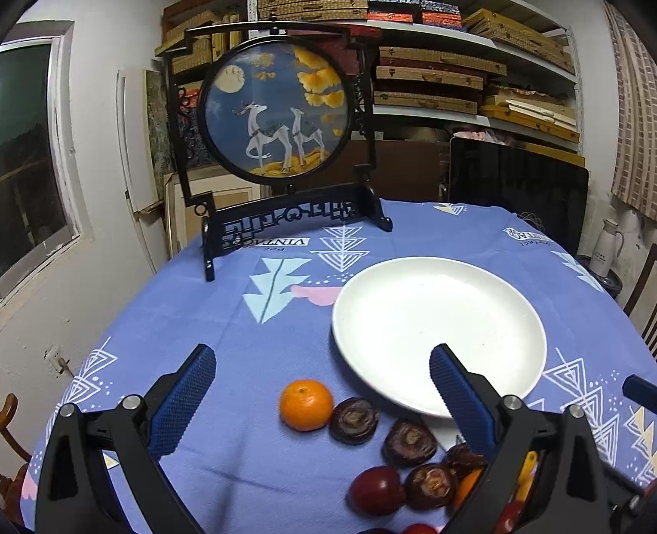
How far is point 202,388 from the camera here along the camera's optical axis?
0.301ft

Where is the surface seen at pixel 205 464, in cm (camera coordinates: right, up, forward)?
(-10.4, -16.7, 16.0)

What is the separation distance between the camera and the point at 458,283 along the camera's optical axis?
352mm

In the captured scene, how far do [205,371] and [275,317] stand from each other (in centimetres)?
23.6

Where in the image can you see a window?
(20, 163)

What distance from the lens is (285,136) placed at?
44.9 cm

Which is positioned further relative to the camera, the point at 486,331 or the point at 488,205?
the point at 488,205

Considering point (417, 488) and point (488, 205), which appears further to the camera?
point (488, 205)

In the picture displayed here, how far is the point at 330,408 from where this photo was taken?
0.195 meters

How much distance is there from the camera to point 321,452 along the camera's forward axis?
179 mm

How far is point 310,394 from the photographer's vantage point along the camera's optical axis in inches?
7.68

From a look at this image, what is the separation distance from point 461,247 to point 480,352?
0.275 m

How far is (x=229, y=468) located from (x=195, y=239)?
523 mm

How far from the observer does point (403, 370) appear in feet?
0.795

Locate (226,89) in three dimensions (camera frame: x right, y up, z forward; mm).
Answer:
(-176, 312, 361)

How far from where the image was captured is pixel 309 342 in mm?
292

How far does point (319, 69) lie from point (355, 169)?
231mm

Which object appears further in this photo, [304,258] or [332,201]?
[332,201]

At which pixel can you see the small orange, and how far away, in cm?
[306,405], 18.8 cm
